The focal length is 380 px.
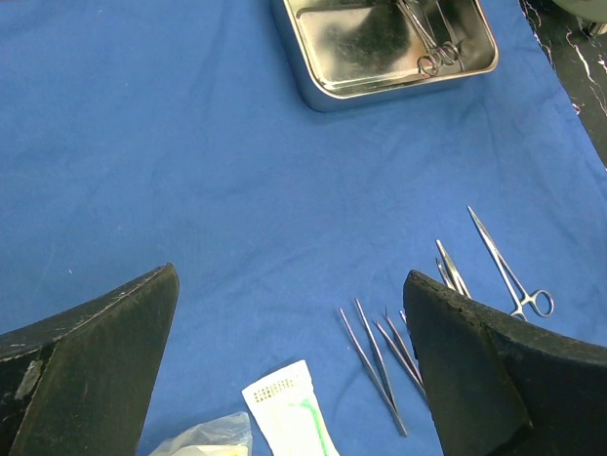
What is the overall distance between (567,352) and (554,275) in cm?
45.9

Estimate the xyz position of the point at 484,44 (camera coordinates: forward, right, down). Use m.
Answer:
(0.442, 0.208, -0.210)

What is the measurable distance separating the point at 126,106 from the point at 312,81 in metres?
0.167

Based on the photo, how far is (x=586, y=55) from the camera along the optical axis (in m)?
0.564

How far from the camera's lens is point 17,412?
63mm

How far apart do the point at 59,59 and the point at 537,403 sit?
0.393 metres

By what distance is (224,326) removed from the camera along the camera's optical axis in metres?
0.323

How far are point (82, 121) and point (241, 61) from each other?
0.514 feet

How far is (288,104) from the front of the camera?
38.2cm

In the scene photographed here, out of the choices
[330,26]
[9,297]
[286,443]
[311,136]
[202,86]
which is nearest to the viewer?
[9,297]

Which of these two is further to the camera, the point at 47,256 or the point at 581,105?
the point at 581,105

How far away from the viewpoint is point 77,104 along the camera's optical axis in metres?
0.315

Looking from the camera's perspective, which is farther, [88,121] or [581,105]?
[581,105]

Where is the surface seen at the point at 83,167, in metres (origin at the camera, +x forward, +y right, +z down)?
(0.308, -0.181, -0.050)

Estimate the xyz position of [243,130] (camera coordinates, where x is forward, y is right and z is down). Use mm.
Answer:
(361, -57, -92)

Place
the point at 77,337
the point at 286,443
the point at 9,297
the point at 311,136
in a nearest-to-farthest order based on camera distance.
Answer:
1. the point at 77,337
2. the point at 9,297
3. the point at 286,443
4. the point at 311,136

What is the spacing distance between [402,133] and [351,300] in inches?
7.53

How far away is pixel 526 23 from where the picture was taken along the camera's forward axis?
20.34 inches

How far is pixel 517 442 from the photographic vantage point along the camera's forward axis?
0.244 feet

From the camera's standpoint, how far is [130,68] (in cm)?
33.6

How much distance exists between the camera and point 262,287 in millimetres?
340

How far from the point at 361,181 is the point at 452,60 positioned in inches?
8.30
